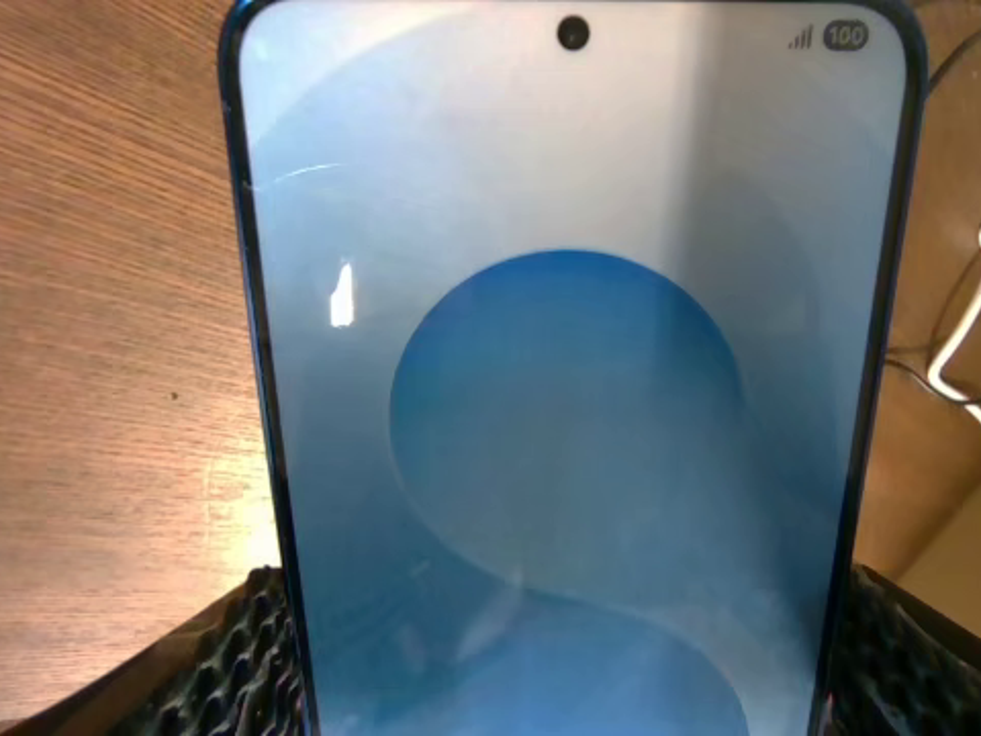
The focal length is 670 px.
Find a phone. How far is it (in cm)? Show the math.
Location: (573, 191)
Edge pixels: (258, 367), (877, 367)
Size in the image = 877 - 258 = 619 px
True size ≈ 7.8 cm
Distance from the camera = focal length · true size / size in the image = 670 · 7.8 / 619 = 8.4 cm
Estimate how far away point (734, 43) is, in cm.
7.4
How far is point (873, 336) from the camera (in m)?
0.08
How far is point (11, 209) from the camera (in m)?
0.17
